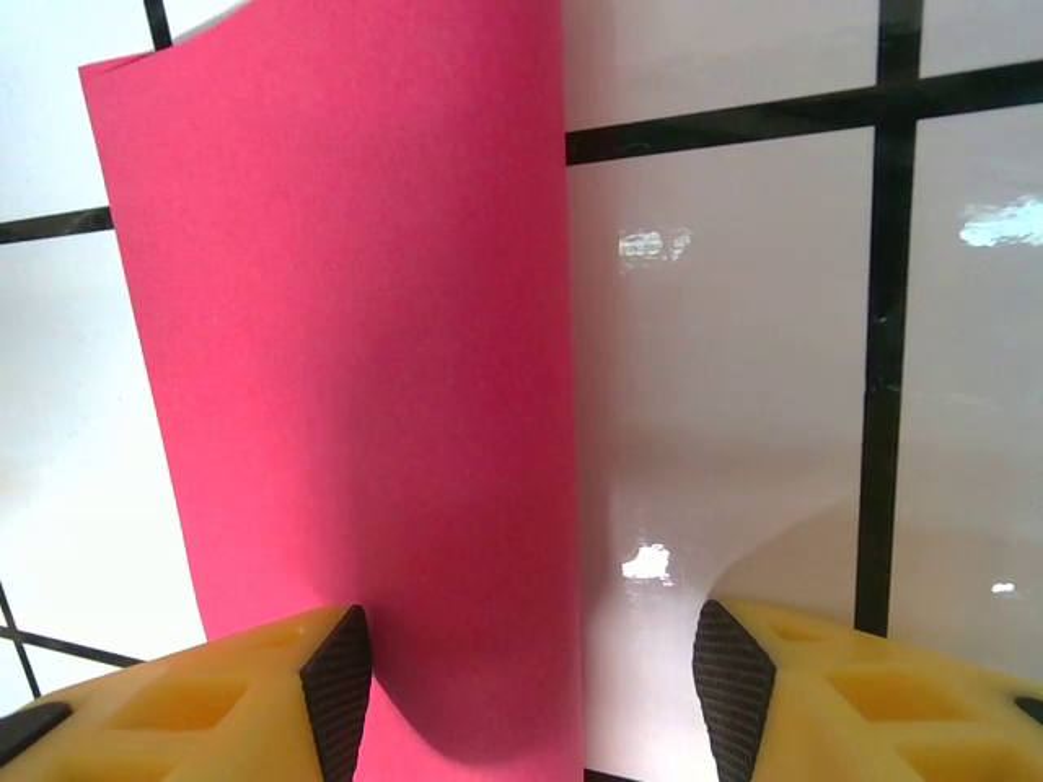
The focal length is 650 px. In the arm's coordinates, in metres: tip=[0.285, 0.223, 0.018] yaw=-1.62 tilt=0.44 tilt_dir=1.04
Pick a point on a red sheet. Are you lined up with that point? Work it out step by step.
Red sheet: at (334, 175)
Going straight down, the gripper lands at: (538, 630)
Offset right in the image: about -0.027 m
Offset up in the image: about 0.064 m
Image right, in the arm's axes = (cos(yaw), sin(yaw)) = (cos(-1.62), sin(-1.62)) = (-0.049, -0.999)
Image up, in the arm's axes = (-sin(yaw), cos(yaw)) = (0.999, -0.049)
Move = offset right * image right + offset up * image up = -0.027 * (-0.049, -0.999) + 0.064 * (0.999, -0.049) = (0.065, 0.024) m
Target = tip + move = (0.285, 0.223) + (0.065, 0.024) = (0.350, 0.247) m
Distance to move = sqrt(0.065^2 + 0.024^2) = 0.069 m
Lined up (within 0.02 m)? 0.069 >= 0.02, so no
